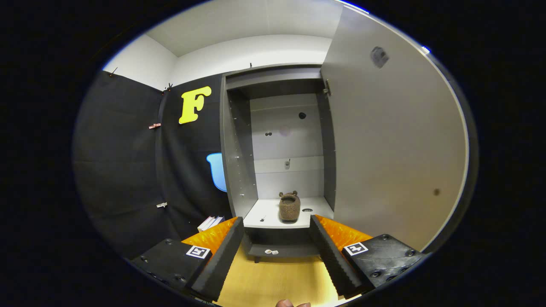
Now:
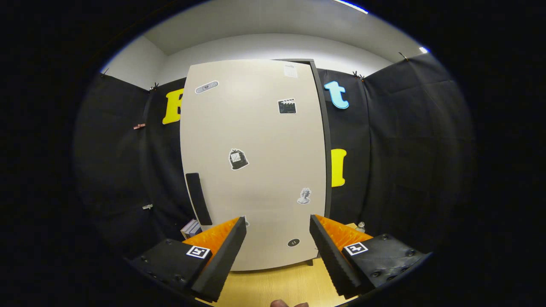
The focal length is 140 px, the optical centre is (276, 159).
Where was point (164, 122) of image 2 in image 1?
[180, 121]
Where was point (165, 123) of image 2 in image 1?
[181, 122]
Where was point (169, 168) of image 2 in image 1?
[186, 167]
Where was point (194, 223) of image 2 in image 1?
[211, 220]
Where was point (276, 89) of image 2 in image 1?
moved
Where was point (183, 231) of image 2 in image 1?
[200, 228]
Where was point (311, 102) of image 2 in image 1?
moved
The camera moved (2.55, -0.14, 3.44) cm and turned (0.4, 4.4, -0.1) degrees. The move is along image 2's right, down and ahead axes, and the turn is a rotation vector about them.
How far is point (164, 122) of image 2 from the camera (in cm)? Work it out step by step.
In image 1: (180, 121)
Lens distortion: too large to triangulate
Estimated depth ≈ 67.6 cm
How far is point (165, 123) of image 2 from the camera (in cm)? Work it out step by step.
In image 1: (181, 122)
Lens distortion: too large to triangulate
Estimated depth ≈ 67.9 cm
